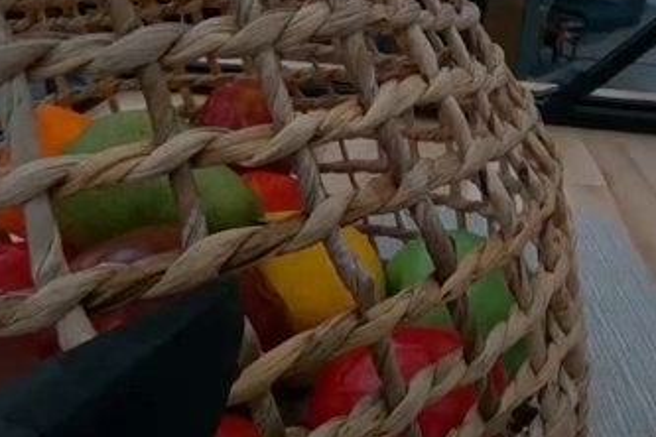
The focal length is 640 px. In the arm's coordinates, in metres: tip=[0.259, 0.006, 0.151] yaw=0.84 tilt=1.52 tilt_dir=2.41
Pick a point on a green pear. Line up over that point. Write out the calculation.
Green pear: pixel (491, 302)
Going straight down, the gripper lands: below the picture
Gap right in the picture: about 0.017 m
Gap up in the picture: about 0.073 m
Picture right, in the arm's axes = (cos(yaw), sin(yaw)) = (cos(0.84), sin(0.84)) = (0.667, 0.745)
Picture up, in the arm's axes = (-sin(yaw), cos(yaw)) = (-0.745, 0.667)
Move = gap right * picture right + gap up * picture up = 0.017 * (0.667, 0.745) + 0.073 * (-0.745, 0.667) = (-0.043, 0.061) m
Target = tip + move = (0.259, 0.006) + (-0.043, 0.061) = (0.216, 0.067) m
Distance to move = sqrt((-0.043)^2 + 0.061^2) = 0.075 m
Lined up to begin with (within 0.02 m)? 0.075 >= 0.02, so no
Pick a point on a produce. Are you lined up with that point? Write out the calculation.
Produce: pixel (351, 376)
Going straight down, the gripper lands: below the picture
Gap right in the picture: about -0.022 m
Gap up in the picture: about 0.043 m
Picture right, in the arm's axes = (cos(yaw), sin(yaw)) = (cos(0.84), sin(0.84)) = (0.667, 0.745)
Picture up, in the arm's axes = (-sin(yaw), cos(yaw)) = (-0.745, 0.667)
Move = gap right * picture right + gap up * picture up = -0.022 * (0.667, 0.745) + 0.043 * (-0.745, 0.667) = (-0.047, 0.012) m
Target = tip + move = (0.259, 0.006) + (-0.047, 0.012) = (0.212, 0.018) m
Distance to move = sqrt((-0.047)^2 + 0.012^2) = 0.049 m
Lined up (within 0.02 m)? 0.049 >= 0.02, so no
